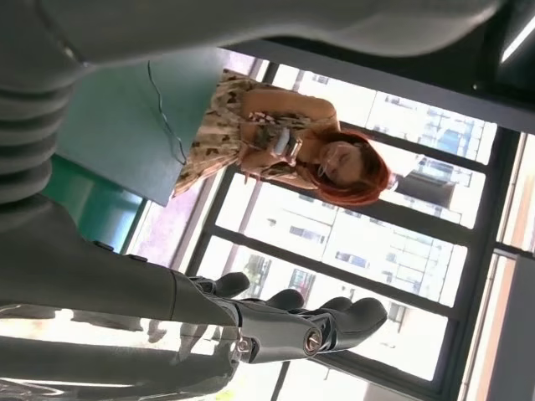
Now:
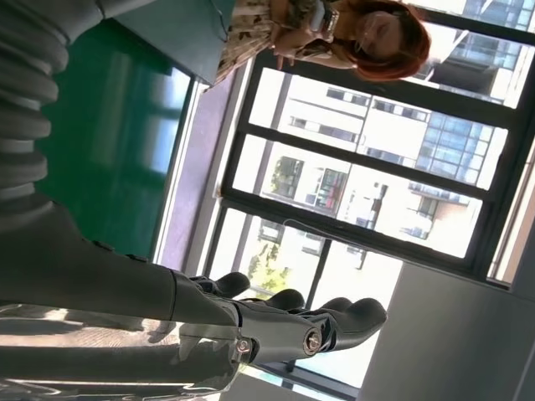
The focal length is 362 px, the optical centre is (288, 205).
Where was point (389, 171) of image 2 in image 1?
[353, 282]
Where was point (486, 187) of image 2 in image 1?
[450, 304]
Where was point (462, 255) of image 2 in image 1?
[430, 378]
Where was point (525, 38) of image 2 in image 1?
[475, 167]
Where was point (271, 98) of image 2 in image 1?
[241, 203]
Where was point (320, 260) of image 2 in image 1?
[280, 376]
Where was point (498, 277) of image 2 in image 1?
[469, 399]
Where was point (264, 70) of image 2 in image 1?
[237, 175]
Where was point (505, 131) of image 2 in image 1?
[464, 249]
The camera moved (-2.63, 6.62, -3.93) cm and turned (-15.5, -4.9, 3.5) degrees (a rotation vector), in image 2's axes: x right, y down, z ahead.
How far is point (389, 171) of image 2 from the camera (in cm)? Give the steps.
Match in image 1: (353, 282)
Lens distortion: small
Without the rotation = (353, 282) rotated by (15.5, 4.9, -3.5) degrees = (386, 178)
Shift in y = 178 - 171 = 7 px, too small to triangulate
Depth ≈ 304.4 cm
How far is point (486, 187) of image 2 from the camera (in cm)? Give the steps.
Match in image 1: (450, 304)
Lens distortion: small
Without the rotation = (450, 304) rotated by (15.5, 4.9, -3.5) degrees = (486, 195)
Shift in y = 195 - 187 = 8 px, too small to triangulate
Depth ≈ 294.9 cm
